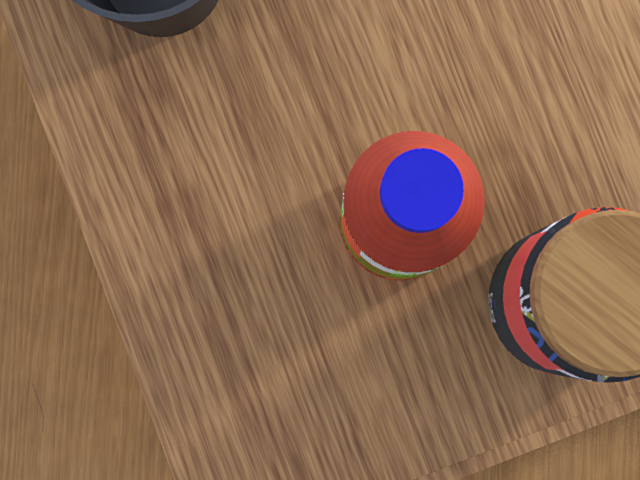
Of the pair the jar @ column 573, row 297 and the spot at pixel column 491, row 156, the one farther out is the spot at pixel column 491, row 156.
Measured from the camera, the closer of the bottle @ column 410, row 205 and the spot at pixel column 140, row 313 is the bottle @ column 410, row 205.
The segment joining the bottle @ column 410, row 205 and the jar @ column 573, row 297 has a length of 71 mm.
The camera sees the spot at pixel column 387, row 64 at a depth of 629 mm.
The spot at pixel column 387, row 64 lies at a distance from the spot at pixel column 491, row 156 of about 65 mm.
